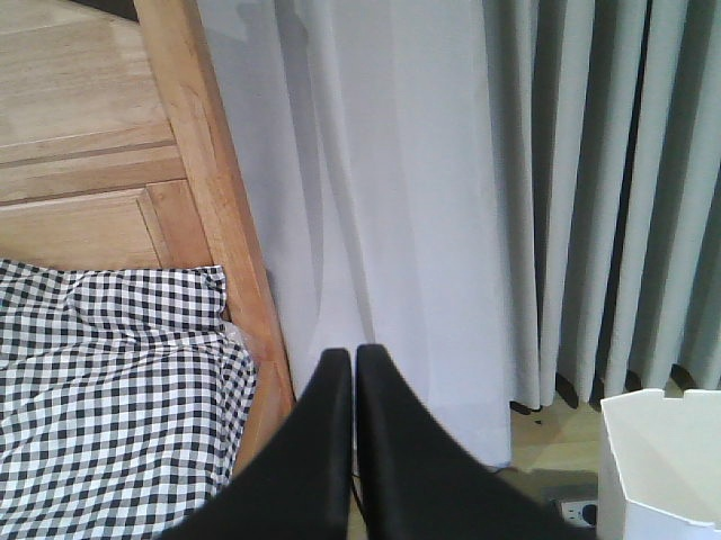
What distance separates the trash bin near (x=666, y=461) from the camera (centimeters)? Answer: 76.1 cm
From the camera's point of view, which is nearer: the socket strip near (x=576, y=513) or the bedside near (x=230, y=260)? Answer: the bedside
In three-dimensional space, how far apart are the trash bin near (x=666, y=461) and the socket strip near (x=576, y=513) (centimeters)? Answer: 38.0 cm
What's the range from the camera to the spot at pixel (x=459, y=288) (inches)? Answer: 39.0 in
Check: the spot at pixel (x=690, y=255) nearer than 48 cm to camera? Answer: no
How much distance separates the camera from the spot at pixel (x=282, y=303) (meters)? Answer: 1.008 m
